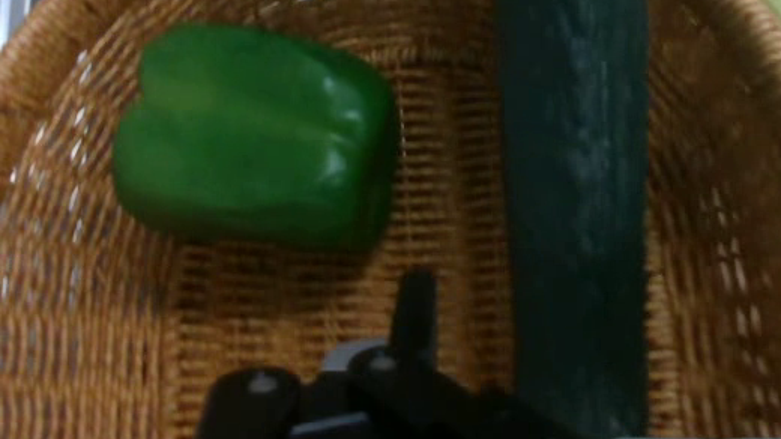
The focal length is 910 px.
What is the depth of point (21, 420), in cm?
28.8
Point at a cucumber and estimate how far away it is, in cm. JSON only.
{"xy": [571, 74], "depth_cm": 23.1}
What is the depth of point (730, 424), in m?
0.270
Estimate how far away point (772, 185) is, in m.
0.250
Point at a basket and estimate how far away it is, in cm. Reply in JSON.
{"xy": [751, 226], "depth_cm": 26.4}
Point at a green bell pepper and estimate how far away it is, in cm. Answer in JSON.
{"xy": [257, 136], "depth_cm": 26.6}
